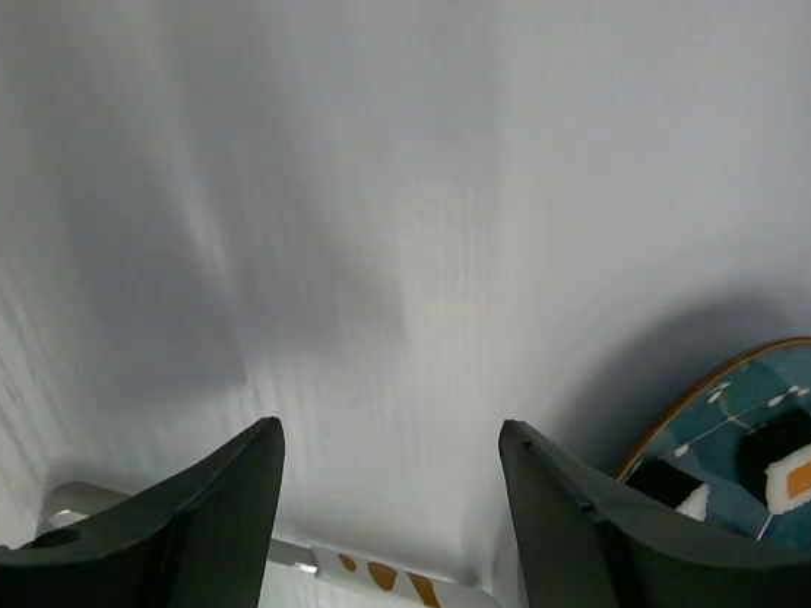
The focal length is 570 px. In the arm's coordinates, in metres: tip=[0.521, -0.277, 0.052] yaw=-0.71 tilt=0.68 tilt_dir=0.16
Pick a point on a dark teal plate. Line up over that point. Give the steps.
Dark teal plate: pixel (807, 373)
Spot straight below the gripper: (345, 382)
Gap right in the picture ≈ 0.216 m
Gap up in the picture ≈ -0.026 m
Picture right, in the arm's axes = (cos(yaw), sin(yaw)) = (cos(-0.71), sin(-0.71)) = (0.758, -0.652)
Picture up, in the arm's axes = (-sin(yaw), cos(yaw)) = (0.652, 0.758)
Move = gap right × picture right + gap up × picture up = 0.216 × (0.758, -0.652) + (-0.026) × (0.652, 0.758) = (0.147, -0.161) m
Goal = tip + move = (0.521, -0.277) + (0.147, -0.161) = (0.668, -0.438) m
Distance to move = √(0.147² + (-0.161)²) = 0.218 m
Already lined up (within 0.02 m)? 0.218 ≥ 0.02, so no
